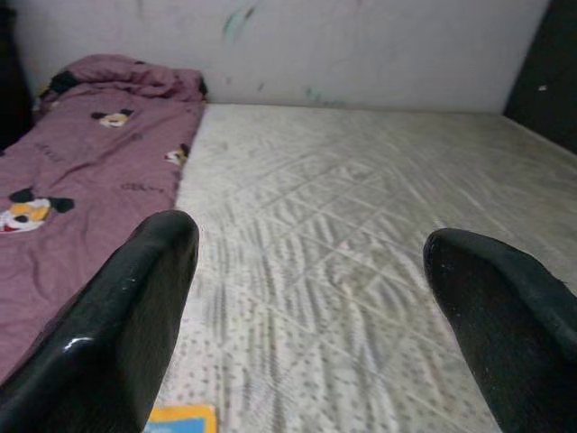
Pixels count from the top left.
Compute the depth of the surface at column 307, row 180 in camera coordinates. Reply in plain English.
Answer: Its depth is about 89 cm.
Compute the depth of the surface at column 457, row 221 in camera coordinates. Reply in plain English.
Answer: Its depth is about 80 cm.
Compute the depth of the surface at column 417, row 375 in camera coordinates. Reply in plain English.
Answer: Its depth is about 48 cm.
